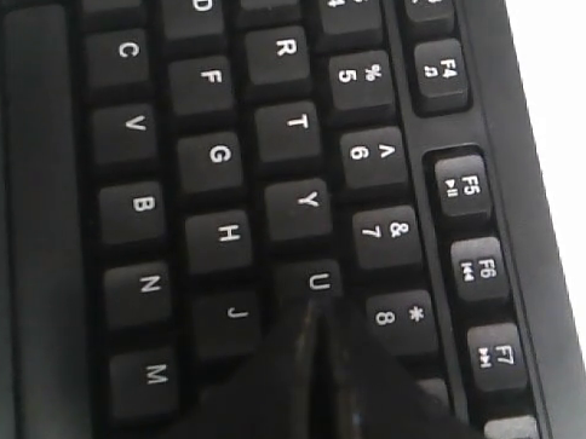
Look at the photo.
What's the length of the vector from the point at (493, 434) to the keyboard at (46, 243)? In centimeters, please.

10.7 cm.

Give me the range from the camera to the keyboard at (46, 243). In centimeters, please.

14.0 cm.

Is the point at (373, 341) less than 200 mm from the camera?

Yep.

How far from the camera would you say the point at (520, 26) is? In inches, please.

6.4 in.

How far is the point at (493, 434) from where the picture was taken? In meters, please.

0.126 m.

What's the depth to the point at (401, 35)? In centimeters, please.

14.4 cm.

